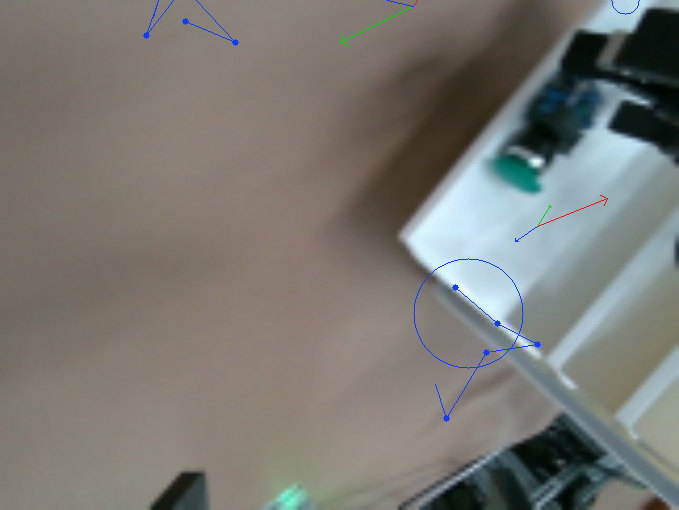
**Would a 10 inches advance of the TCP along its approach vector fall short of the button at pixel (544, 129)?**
No

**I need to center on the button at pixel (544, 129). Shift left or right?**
Right

